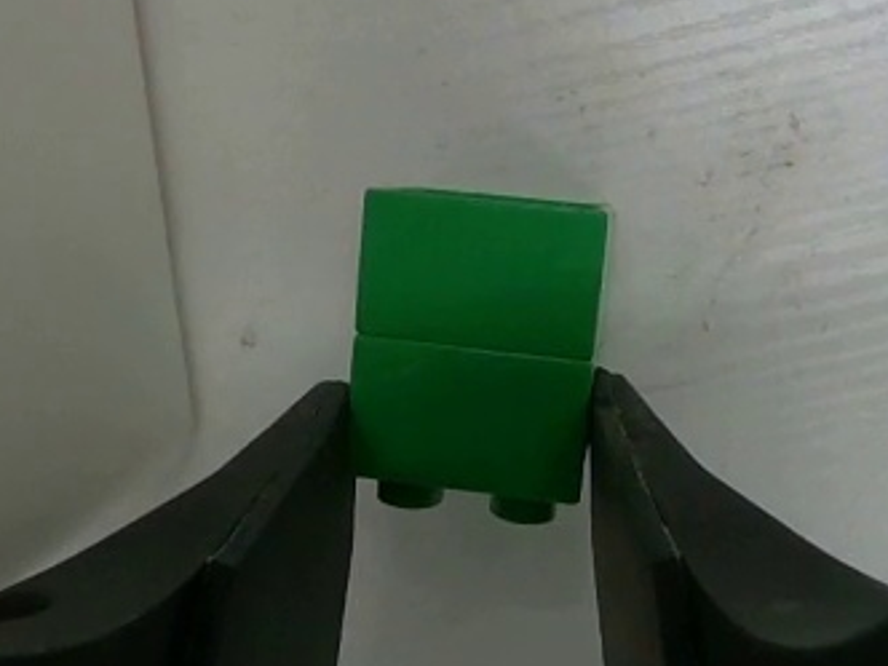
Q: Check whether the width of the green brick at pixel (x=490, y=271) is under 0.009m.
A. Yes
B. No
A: B
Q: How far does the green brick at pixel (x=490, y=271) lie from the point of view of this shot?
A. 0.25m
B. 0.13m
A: B
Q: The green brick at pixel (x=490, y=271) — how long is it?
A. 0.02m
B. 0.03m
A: B
